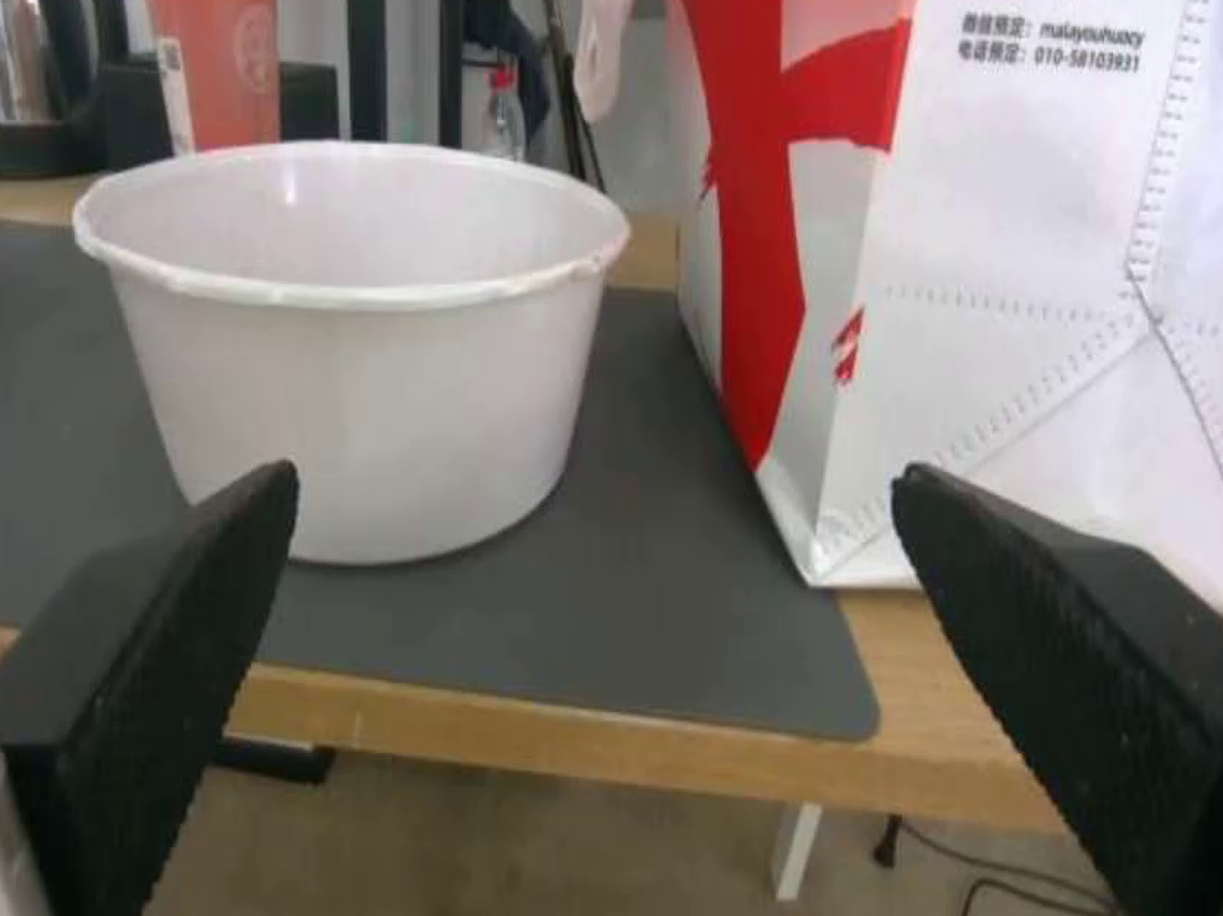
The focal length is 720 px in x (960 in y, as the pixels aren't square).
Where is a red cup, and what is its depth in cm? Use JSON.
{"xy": [211, 2], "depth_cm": 40.1}
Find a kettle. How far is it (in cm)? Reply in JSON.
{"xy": [16, 31], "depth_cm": 70.3}
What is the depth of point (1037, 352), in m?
0.24
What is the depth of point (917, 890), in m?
1.27
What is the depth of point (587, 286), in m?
0.27
